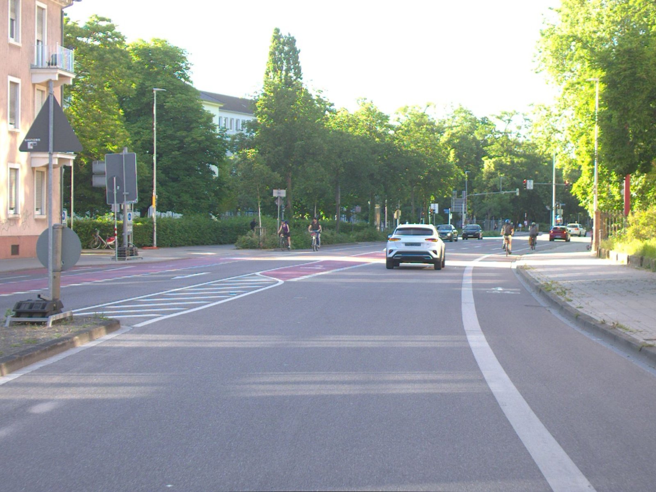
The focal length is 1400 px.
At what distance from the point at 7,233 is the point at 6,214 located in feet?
2.38

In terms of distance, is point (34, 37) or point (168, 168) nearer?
point (34, 37)

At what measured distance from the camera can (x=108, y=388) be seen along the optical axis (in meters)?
12.2

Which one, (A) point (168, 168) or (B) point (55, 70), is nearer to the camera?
(B) point (55, 70)

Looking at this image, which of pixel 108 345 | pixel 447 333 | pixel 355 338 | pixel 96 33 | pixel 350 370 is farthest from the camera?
pixel 96 33

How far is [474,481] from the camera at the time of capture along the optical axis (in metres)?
8.55

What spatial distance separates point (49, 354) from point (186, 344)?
9.91ft

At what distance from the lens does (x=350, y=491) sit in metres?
7.99

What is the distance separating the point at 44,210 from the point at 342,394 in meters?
46.8

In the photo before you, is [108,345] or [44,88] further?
[44,88]

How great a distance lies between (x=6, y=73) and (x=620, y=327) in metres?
37.6

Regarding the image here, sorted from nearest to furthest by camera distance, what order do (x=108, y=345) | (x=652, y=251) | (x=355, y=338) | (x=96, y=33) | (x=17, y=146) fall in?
1. (x=108, y=345)
2. (x=355, y=338)
3. (x=652, y=251)
4. (x=17, y=146)
5. (x=96, y=33)

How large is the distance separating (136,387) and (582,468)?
4.77 metres

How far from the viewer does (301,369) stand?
14.4 m

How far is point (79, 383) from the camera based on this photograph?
12.6 metres

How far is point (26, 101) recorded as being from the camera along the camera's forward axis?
5581cm

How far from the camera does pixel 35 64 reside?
56222mm

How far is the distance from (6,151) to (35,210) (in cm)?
380

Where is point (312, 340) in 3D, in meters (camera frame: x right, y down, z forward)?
(-0.20, 1.20, 17.91)

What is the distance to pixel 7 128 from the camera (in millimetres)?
53322

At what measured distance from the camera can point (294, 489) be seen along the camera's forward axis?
8049mm

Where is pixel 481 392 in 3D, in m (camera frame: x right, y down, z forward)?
(1.42, 1.34, 12.98)

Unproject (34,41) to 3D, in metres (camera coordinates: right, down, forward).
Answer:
(-11.74, -8.12, 56.16)
